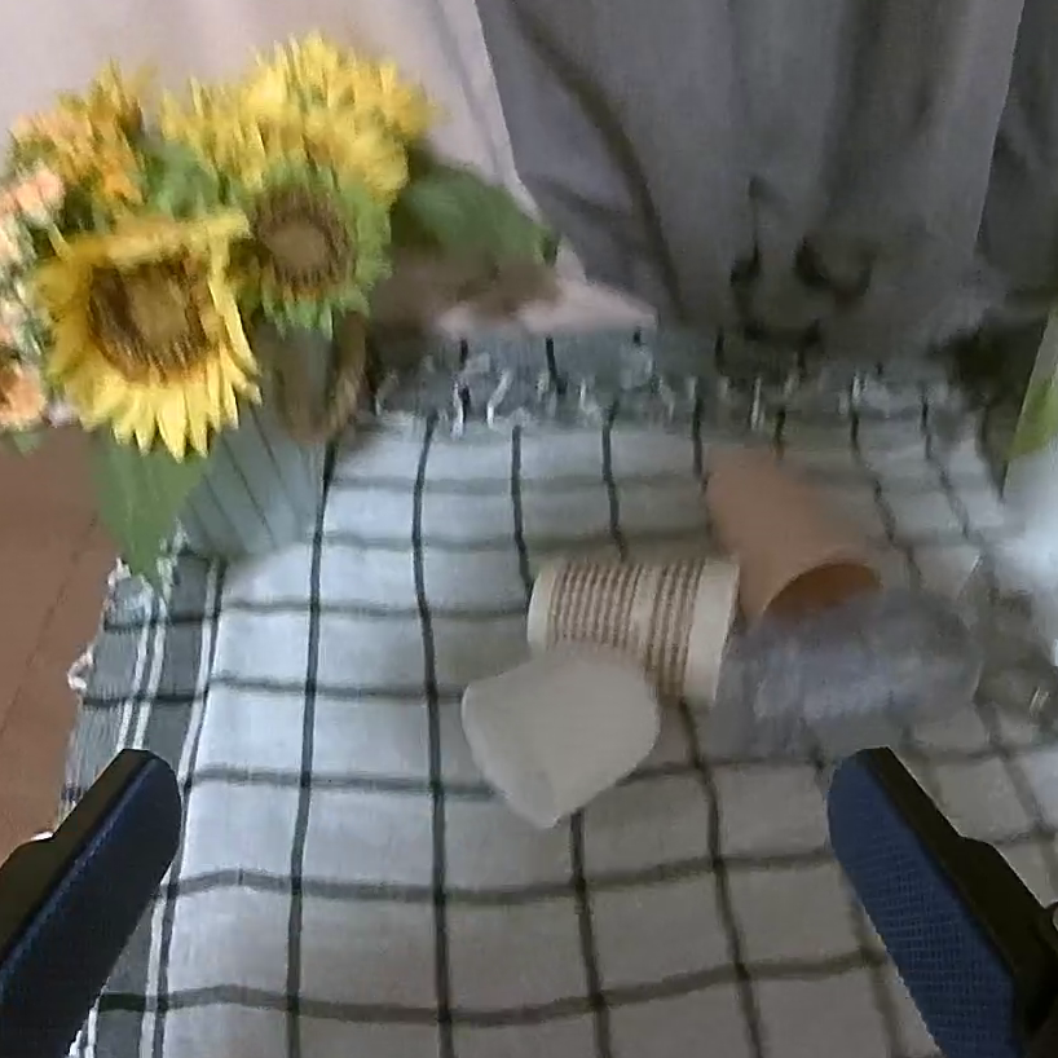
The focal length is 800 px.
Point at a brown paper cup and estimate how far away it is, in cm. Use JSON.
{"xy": [792, 539], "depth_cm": 37.0}
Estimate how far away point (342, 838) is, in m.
0.323
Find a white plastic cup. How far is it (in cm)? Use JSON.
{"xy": [559, 727], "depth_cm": 32.4}
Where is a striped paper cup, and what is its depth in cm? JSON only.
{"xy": [636, 617], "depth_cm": 35.1}
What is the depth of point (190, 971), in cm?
27.3
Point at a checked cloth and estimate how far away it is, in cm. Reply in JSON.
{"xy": [462, 1012], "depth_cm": 26.9}
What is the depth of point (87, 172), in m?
0.256
